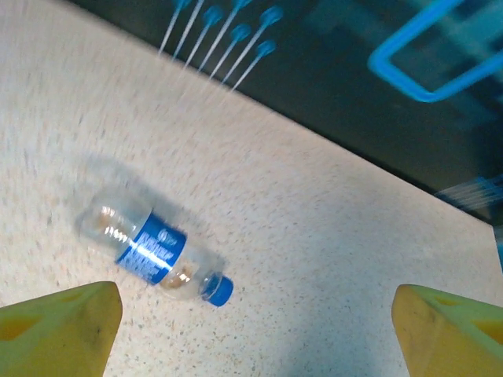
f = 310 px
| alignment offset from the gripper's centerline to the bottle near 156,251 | 8.6cm to the left, then 9.5cm down. |
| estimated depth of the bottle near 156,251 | 26.3cm. |
